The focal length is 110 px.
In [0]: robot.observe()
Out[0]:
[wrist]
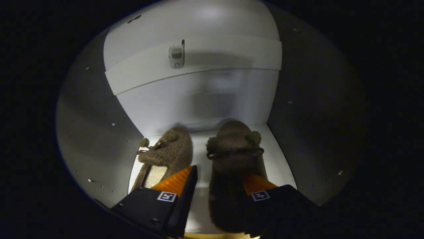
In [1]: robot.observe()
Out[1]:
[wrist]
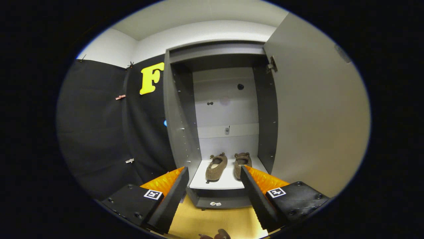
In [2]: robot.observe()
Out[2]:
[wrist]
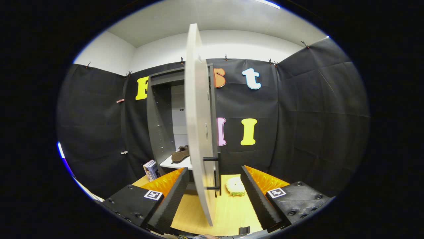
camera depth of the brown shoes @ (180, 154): 25.9 inches.
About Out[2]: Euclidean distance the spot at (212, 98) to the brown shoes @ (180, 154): 17.8 inches.
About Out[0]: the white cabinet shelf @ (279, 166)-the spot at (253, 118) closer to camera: The white cabinet shelf @ (279, 166).
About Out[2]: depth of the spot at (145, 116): 39.1 inches.
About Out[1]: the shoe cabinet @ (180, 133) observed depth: 15.3 inches.
